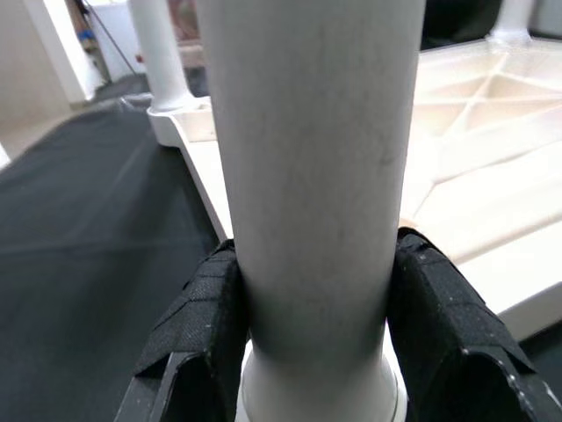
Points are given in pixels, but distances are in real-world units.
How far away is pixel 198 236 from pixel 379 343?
0.171m

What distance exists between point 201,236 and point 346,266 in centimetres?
18.4

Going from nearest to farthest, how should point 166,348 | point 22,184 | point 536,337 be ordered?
point 166,348 < point 536,337 < point 22,184

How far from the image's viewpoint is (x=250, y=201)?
0.216 ft

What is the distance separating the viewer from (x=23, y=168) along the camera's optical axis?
13.93 inches

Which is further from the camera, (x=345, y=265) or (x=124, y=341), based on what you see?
(x=124, y=341)

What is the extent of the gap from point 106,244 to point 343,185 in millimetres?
222

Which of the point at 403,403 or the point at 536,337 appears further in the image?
the point at 536,337

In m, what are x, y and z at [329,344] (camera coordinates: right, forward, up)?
(0.010, 0.078, -0.030)

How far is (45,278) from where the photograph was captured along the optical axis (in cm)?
21.6

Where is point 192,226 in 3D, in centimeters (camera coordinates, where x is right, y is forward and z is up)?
(-6.3, 24.9, -1.4)

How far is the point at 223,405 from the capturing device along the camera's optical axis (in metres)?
0.067

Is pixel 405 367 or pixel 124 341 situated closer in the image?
pixel 405 367

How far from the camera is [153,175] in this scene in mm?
318

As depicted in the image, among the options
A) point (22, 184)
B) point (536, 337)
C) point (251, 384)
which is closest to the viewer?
point (251, 384)

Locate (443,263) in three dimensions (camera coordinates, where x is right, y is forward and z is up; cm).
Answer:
(3.4, 7.5, -1.2)

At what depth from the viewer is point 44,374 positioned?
0.529ft

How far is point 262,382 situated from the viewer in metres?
0.091

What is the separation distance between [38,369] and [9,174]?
25.9cm

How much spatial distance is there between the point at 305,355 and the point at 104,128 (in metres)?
0.428

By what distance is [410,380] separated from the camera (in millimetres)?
72

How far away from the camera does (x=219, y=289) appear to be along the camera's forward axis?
0.073 metres

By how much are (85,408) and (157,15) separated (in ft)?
1.128
